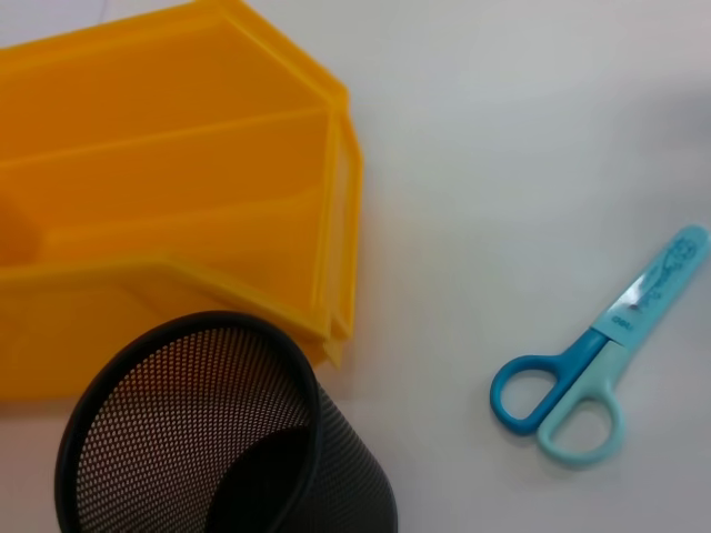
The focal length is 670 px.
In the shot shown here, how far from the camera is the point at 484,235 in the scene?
0.33m

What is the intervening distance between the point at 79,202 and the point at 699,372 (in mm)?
320

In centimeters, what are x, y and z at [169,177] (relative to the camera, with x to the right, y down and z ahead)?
(-9.5, -4.9, 36.2)

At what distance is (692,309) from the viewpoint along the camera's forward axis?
10.98 inches

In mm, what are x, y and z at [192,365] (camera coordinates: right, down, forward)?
(-53, 33, 233)

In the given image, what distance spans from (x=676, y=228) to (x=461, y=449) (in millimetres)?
137

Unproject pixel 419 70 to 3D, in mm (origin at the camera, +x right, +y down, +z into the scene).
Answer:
(43, -120, 408)

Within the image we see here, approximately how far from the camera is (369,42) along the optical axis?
17.17 inches

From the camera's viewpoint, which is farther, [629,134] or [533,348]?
[629,134]

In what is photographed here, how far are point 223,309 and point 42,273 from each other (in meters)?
0.06

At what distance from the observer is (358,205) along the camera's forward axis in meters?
0.32

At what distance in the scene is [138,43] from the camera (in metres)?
0.30

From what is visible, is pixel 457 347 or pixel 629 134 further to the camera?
pixel 629 134

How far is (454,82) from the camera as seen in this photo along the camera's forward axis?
1.290ft

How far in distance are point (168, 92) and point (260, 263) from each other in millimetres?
96

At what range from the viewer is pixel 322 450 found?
7.39 inches

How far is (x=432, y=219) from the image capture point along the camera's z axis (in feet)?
1.12

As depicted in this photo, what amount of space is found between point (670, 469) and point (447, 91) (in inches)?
9.21

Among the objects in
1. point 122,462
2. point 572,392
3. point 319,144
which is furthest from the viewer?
point 319,144

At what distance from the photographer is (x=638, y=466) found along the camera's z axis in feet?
0.82

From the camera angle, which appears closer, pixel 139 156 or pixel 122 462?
pixel 122 462

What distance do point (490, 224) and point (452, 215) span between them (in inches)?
0.79

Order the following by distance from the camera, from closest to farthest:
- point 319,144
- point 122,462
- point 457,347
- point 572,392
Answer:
1. point 122,462
2. point 572,392
3. point 457,347
4. point 319,144
